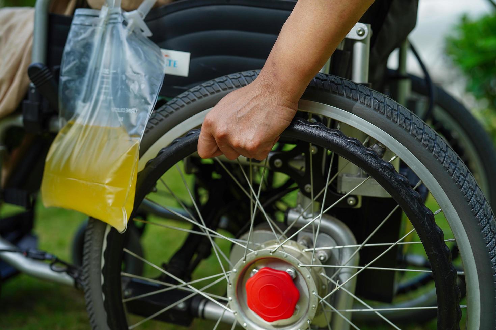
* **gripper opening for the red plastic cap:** 7.2 cm
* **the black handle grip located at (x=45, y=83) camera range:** 102.7 cm
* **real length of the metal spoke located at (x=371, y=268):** 21.8 cm
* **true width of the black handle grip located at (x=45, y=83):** 3.0 cm
